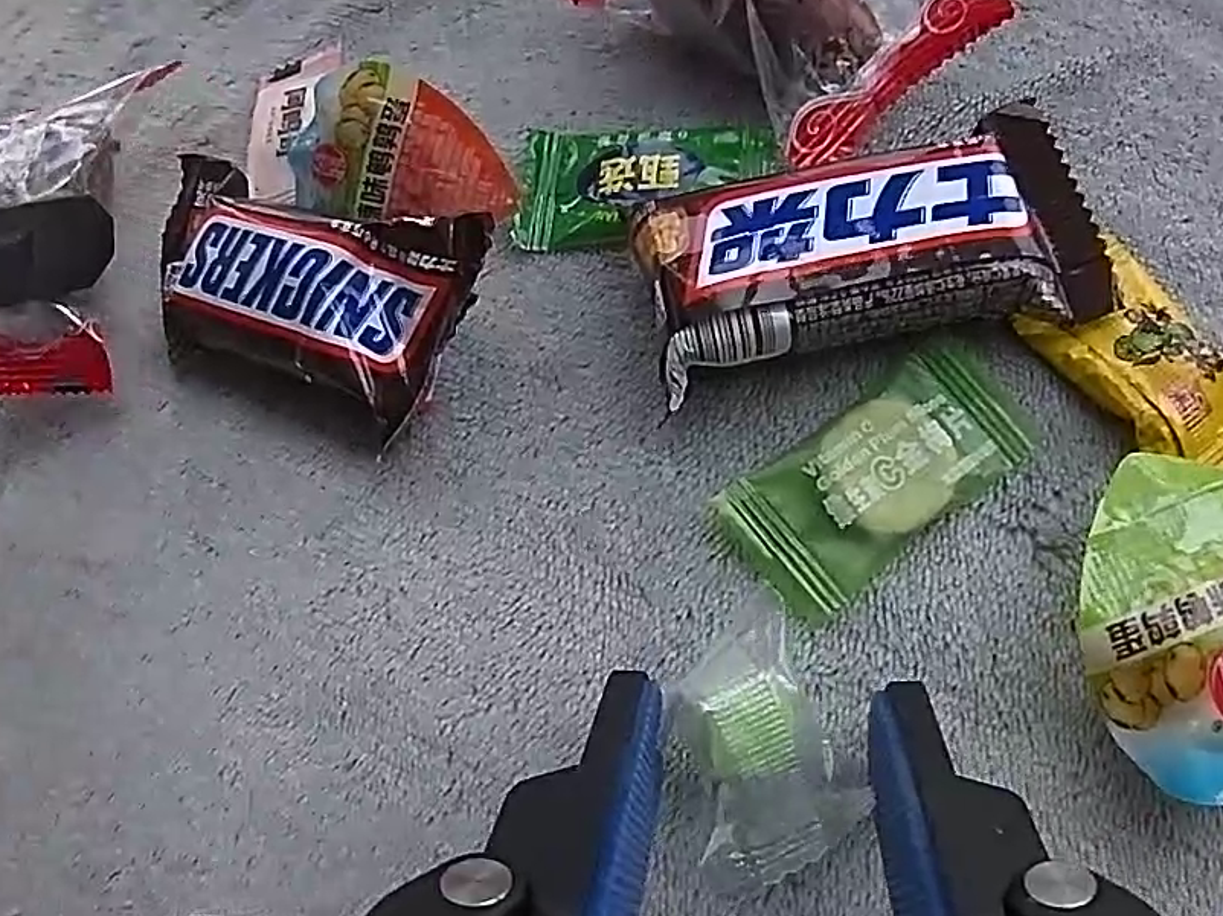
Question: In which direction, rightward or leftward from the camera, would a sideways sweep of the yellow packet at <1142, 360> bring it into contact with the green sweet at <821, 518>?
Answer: leftward

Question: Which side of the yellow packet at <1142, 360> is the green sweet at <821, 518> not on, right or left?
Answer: right

